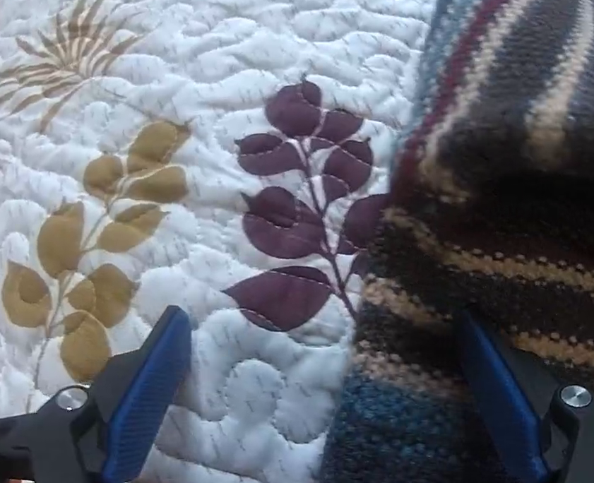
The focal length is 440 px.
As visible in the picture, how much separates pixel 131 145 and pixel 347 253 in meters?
0.088

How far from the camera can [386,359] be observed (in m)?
0.116

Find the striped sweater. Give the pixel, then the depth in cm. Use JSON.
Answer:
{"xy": [571, 350], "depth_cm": 11.2}

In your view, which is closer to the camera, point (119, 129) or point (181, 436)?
point (181, 436)

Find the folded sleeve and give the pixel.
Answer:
(592, 82)

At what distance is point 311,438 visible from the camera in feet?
0.388

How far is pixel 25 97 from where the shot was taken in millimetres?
166

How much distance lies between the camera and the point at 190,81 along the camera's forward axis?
16.0 cm

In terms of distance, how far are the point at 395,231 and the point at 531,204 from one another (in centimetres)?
4.7

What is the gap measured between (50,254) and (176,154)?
59 mm

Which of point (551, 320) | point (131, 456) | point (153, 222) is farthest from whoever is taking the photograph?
point (153, 222)

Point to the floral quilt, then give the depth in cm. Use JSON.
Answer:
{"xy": [76, 68], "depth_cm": 16.9}

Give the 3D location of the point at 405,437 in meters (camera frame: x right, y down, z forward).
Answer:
(0.028, 0.054, 0.107)

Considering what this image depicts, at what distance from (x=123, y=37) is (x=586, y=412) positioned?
216mm

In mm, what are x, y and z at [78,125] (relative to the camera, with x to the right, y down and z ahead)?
(-90, -45, 156)

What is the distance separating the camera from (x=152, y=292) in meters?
0.131

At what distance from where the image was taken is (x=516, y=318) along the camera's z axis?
0.118 m

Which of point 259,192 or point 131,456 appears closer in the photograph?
point 131,456

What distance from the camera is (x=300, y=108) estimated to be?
154 mm

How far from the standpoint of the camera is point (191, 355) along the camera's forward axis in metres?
0.123
